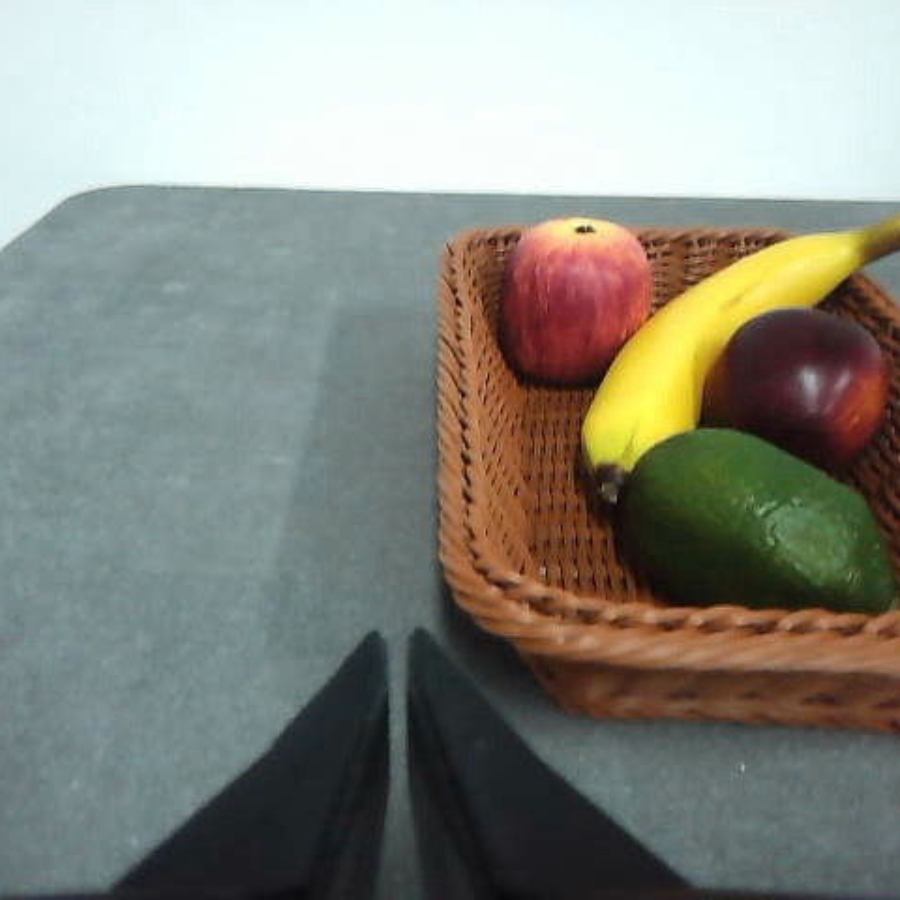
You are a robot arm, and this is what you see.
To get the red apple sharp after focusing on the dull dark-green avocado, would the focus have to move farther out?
Yes
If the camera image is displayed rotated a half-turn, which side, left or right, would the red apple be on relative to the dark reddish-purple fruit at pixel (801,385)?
Right
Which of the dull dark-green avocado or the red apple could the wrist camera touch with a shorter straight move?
The dull dark-green avocado
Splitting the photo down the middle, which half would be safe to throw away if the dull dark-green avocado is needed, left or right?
Left
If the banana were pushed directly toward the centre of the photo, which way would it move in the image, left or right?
Left
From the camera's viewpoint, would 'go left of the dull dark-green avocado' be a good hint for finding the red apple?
Yes
